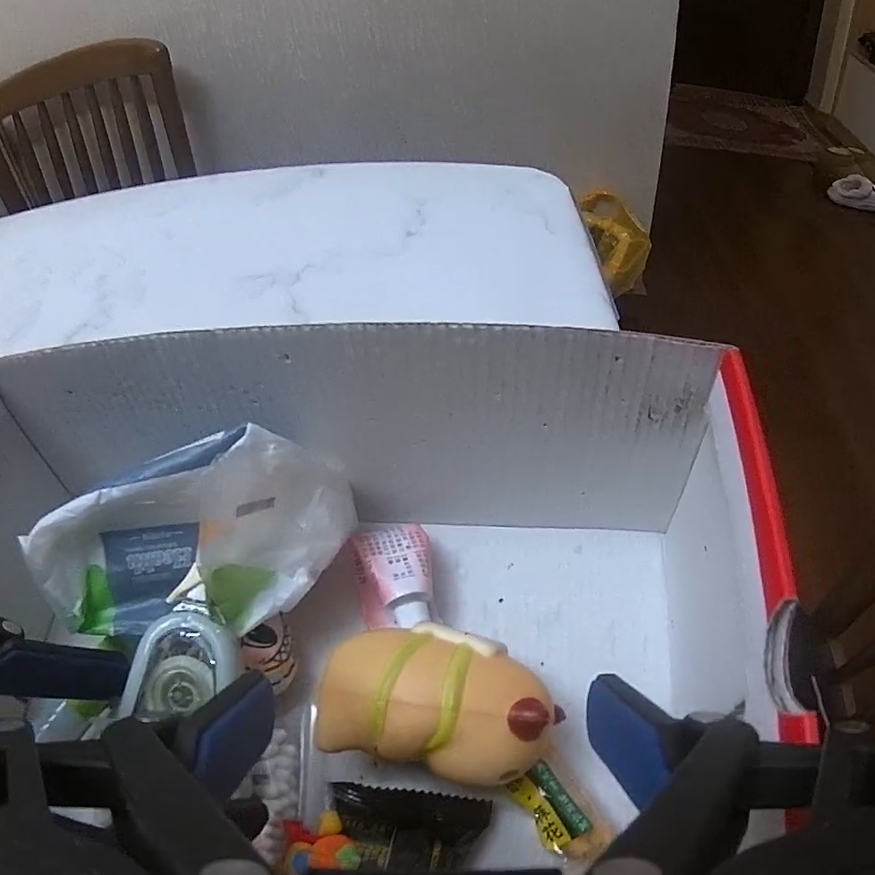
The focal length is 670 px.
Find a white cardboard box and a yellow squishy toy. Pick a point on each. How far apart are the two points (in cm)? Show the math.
White cardboard box: pixel (358, 394), depth ~ 22.4 cm
Yellow squishy toy: pixel (429, 707), depth ~ 19.3 cm
Gap across the image ~ 10.2 cm
Depth gap = 22.4 - 19.3 = 3.1 cm
Distance = sqrt(gap across the image**2 + depth gap**2) = sqrt(10.2**2 + 3.1**2) = 10.7 cm
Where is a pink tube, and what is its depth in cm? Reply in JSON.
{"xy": [398, 573], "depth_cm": 24.4}
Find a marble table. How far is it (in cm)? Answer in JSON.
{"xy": [179, 250], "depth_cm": 42.6}
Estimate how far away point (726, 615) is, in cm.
18.1
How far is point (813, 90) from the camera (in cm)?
205.5
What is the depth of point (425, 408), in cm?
22.7
